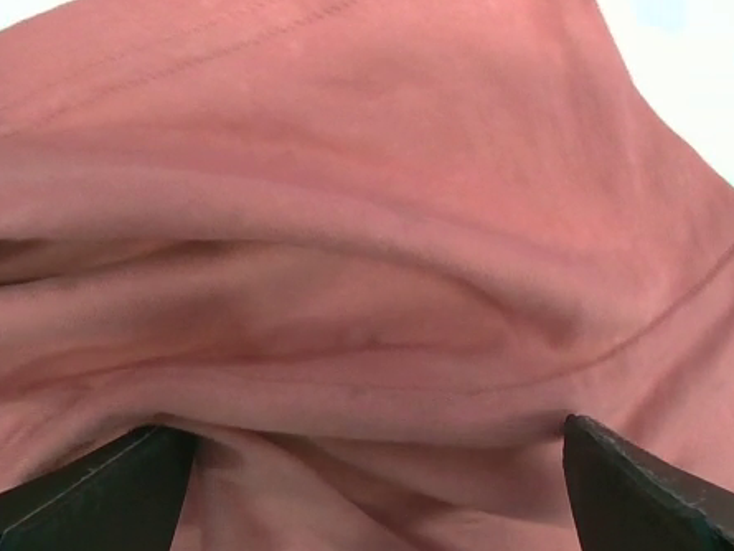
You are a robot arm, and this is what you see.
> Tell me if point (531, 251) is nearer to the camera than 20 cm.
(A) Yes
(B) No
(A)
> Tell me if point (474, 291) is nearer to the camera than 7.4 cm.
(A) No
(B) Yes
(A)
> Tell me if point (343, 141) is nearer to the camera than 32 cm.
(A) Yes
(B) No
(A)
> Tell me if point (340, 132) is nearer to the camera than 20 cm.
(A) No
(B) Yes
(B)
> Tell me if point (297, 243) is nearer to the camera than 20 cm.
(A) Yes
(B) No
(A)
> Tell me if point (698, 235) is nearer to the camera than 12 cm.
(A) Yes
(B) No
(B)
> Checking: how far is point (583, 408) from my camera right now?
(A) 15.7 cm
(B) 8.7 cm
(A)
